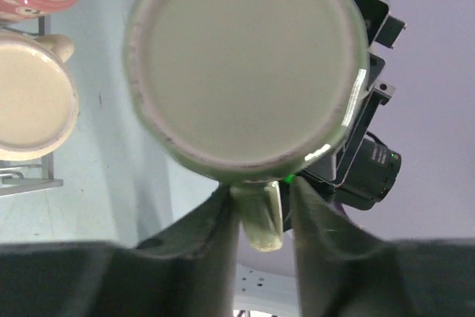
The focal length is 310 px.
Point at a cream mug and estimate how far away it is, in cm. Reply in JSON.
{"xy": [246, 43], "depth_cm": 9.8}
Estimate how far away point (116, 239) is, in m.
0.50
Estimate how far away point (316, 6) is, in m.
0.10
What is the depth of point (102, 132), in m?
0.47
